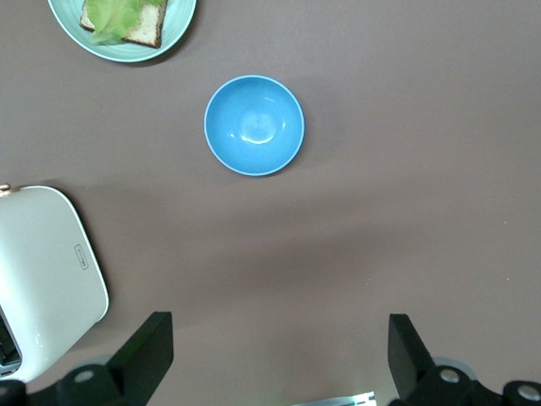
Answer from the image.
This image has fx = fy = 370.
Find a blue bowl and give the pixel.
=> column 254, row 126
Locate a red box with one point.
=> Not in frame
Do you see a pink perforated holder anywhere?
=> No
